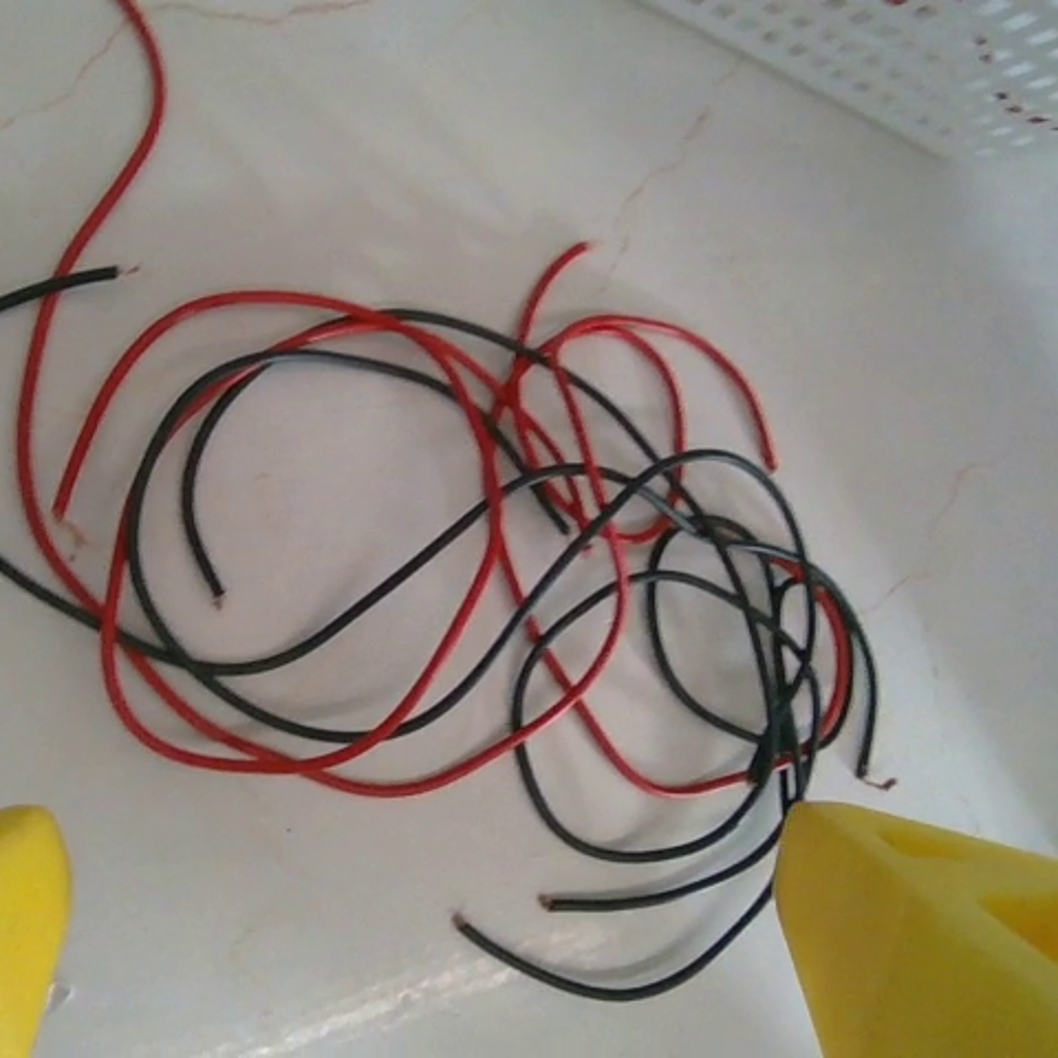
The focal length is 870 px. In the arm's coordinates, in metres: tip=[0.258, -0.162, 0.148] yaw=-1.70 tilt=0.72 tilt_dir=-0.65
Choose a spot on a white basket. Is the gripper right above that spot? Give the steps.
White basket: pixel (981, 78)
Going straight down, the gripper lands at: (216, 753)
Error right in the image: about 0.232 m
Error up in the image: about 0.205 m
Image right, in the arm's axes = (cos(yaw), sin(yaw)) = (cos(-1.70), sin(-1.70)) = (-0.129, -0.992)
Image up, in the arm's axes = (-sin(yaw), cos(yaw)) = (0.992, -0.129)
Move = error right * image right + error up * image up = 0.232 * (-0.129, -0.992) + 0.205 * (0.992, -0.129) = (0.173, -0.257) m
New position = tip + move = (0.258, -0.162) + (0.173, -0.257) = (0.431, -0.419) m
Distance to move = sqrt(0.173^2 + (-0.257)^2) = 0.310 m
Lined up (within 0.02 m)? 0.310 >= 0.02, so no
